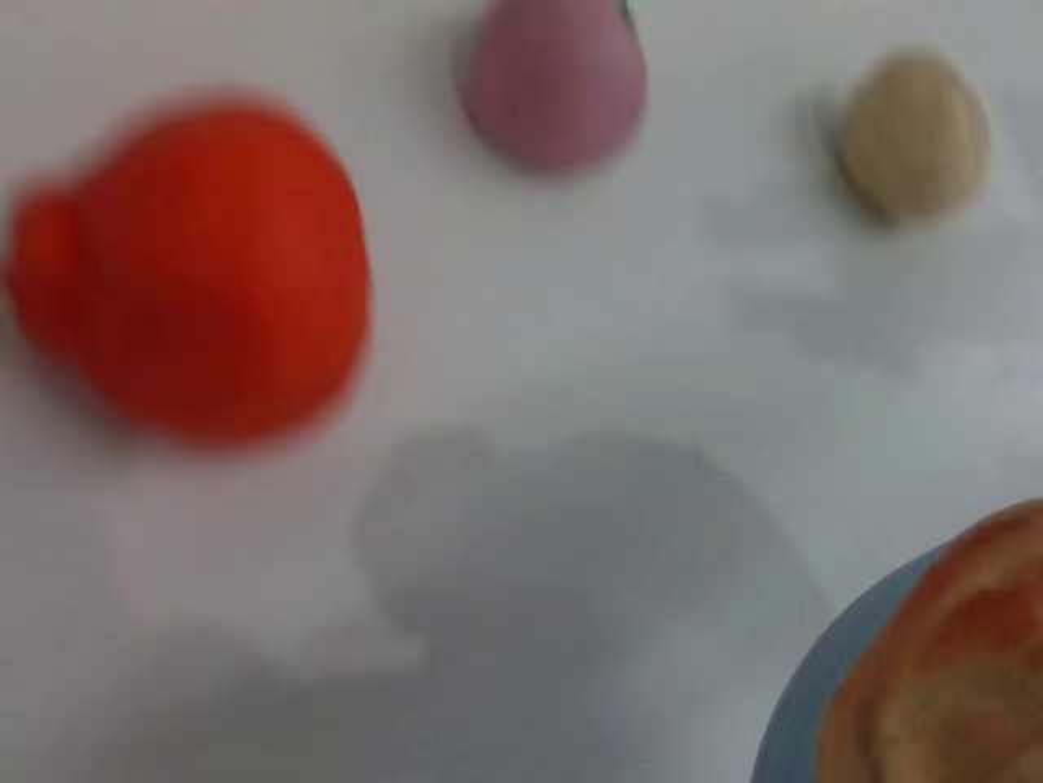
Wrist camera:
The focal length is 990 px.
Q1. Would the orange-red pear-shaped toy at x=193, y=273 make it through a 5 centimetres-wide passage? Answer yes or no.
A1. No

Q2. What's the grasp width for the beige round ball at x=915, y=145? I need it in centimetres.
A2. 6.3

Q3. From where this photo was taken, how far away is the orange-red pear-shaped toy at x=193, y=273? I need it in centimetres.
A3. 22.4

